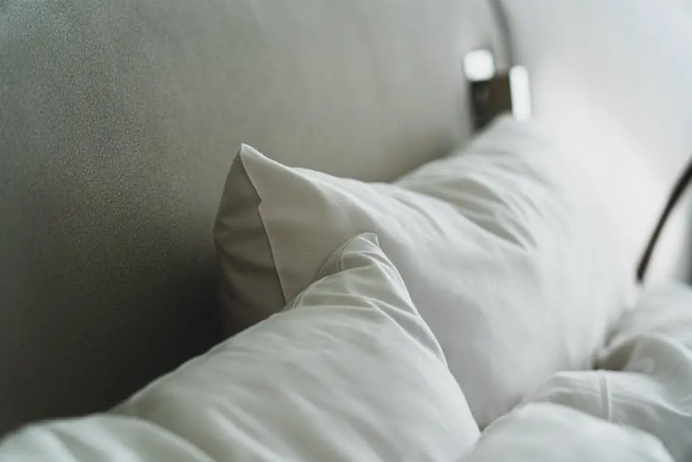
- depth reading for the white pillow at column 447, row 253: 1.35 m
